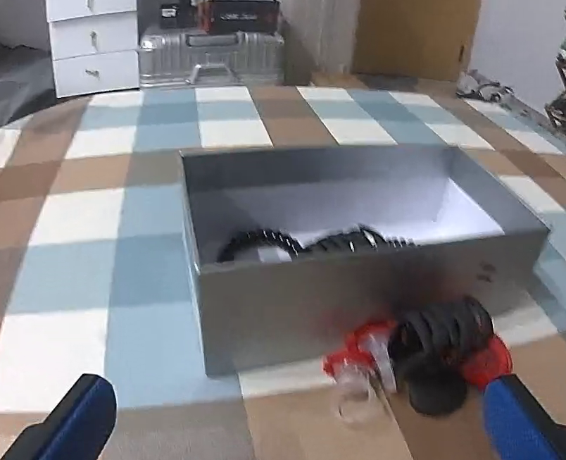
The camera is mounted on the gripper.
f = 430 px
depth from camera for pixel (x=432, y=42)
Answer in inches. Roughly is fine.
83 inches
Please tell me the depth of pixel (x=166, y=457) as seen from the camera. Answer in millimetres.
154 millimetres
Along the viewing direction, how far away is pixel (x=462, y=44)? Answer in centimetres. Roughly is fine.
216 centimetres
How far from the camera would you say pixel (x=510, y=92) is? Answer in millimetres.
1826 millimetres
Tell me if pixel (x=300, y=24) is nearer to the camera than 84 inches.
yes
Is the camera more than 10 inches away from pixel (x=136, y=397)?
no
